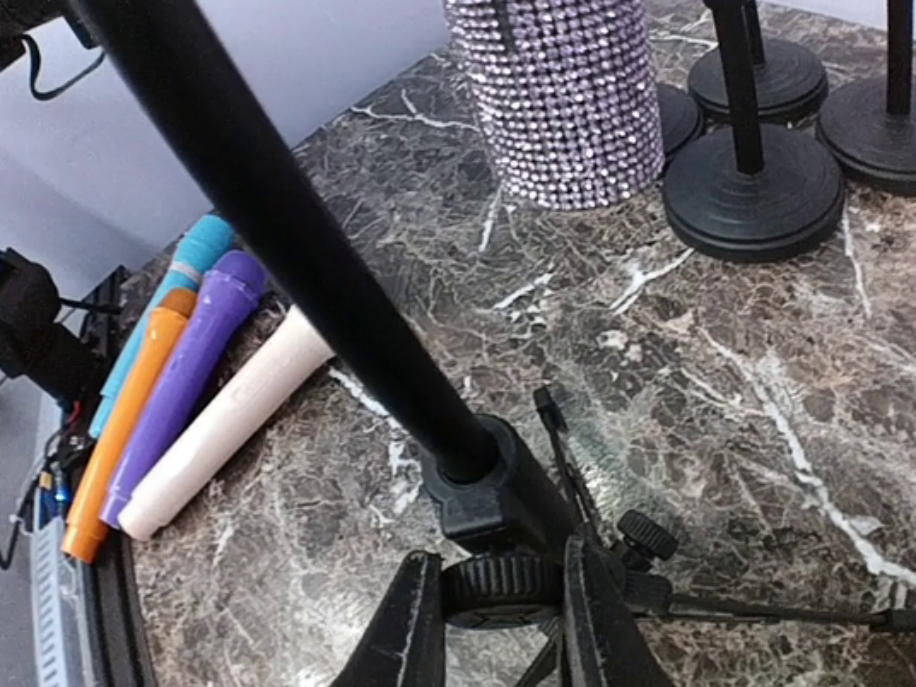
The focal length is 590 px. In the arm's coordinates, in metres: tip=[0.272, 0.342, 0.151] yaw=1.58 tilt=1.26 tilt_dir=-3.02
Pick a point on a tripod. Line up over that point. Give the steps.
Tripod: pixel (501, 506)
Where the gripper would land: (626, 665)
Error right in the image ≈ 0.002 m
Error up in the image ≈ 0.012 m
Image right, in the arm's axes = (cos(yaw), sin(yaw)) = (cos(1.58), sin(1.58)) = (-0.009, 1.000)
Image up, in the arm's axes = (-sin(yaw), cos(yaw)) = (-1.000, -0.009)
Move = error right × image right + error up × image up = 0.002 × (-0.009, 1.000) + 0.012 × (-1.000, -0.009) = (-0.012, 0.002) m
New position = tip + move = (0.272, 0.342) + (-0.012, 0.002) = (0.260, 0.344) m
Length of the move = √((-0.012)² + 0.002²) = 0.012 m
Lined up to begin with (within 0.02 m)? 0.012 < 0.02, so yes
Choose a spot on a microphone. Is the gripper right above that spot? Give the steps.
Microphone: pixel (296, 349)
Where the gripper would land: (626, 665)
Error right in the image ≈ -0.172 m
Error up in the image ≈ 0.184 m
Image right, in the arm's axes = (cos(yaw), sin(yaw)) = (cos(1.58), sin(1.58)) = (-0.009, 1.000)
Image up, in the arm's axes = (-sin(yaw), cos(yaw)) = (-1.000, -0.009)
Move = error right × image right + error up × image up = -0.172 × (-0.009, 1.000) + 0.184 × (-1.000, -0.009) = (-0.182, -0.174) m
New position = tip + move = (0.272, 0.342) + (-0.182, -0.174) = (0.090, 0.168) m
Length of the move = √((-0.182)² + (-0.174)²) = 0.252 m
Lined up (within 0.02 m)? 0.252 ≥ 0.02, so no
